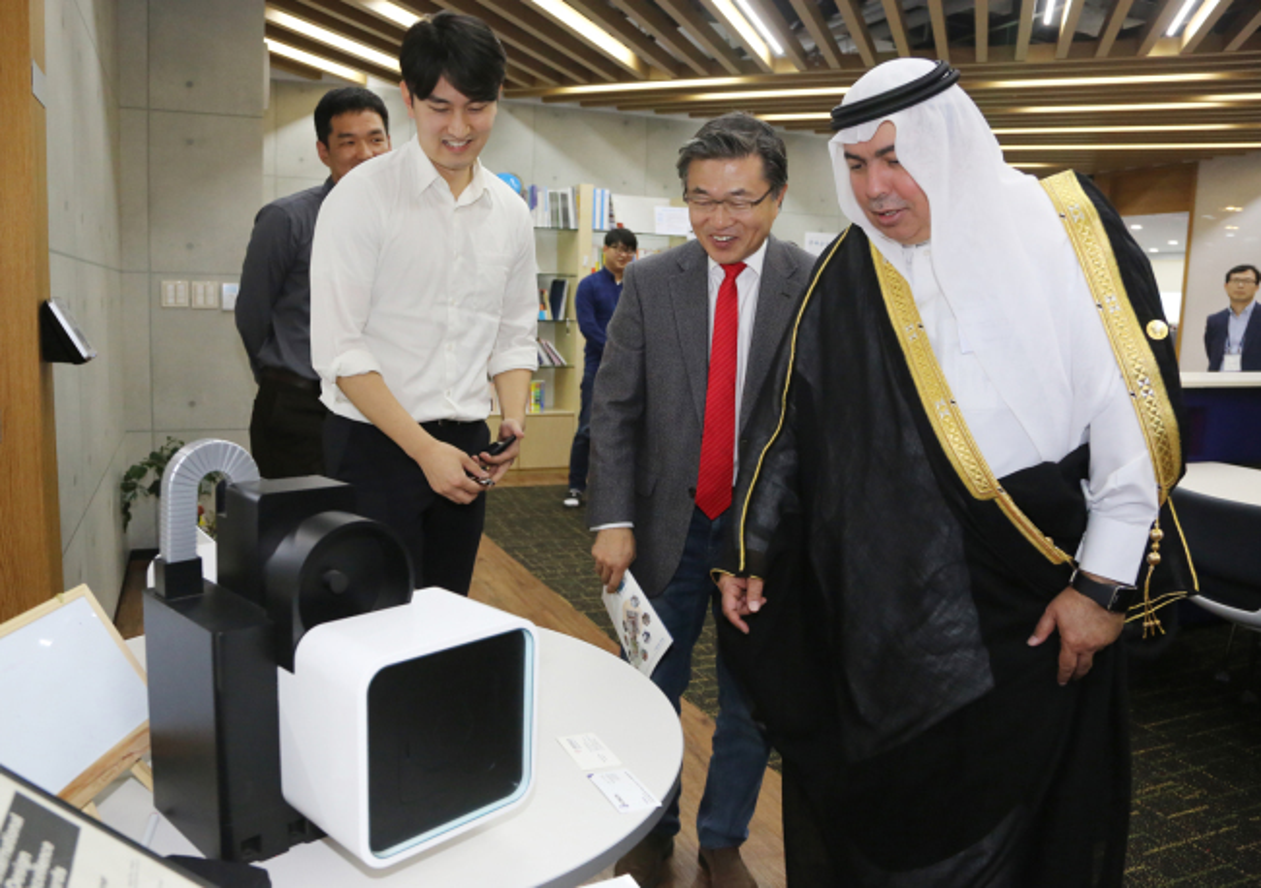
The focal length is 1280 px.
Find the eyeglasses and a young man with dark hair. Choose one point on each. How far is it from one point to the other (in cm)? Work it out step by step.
Eyeglasses: at (730, 202), depth ~ 233.9 cm
Young man with dark hair: at (427, 309), depth ~ 233.6 cm
Difference across the image ~ 58.7 cm
Depth difference = 233.9 - 233.6 = 0.3 cm
Straight-line distance = sqrt(difference across the image**2 + depth difference**2) = sqrt(58.7**2 + 0.3**2) = 58.7 cm
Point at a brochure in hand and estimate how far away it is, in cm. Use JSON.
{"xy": [637, 625], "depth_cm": 224.7}
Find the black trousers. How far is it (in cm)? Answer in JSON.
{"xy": [412, 497], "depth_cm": 234.8}
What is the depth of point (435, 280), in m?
2.33
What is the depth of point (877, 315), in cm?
208.9
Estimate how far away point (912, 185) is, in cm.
200.3
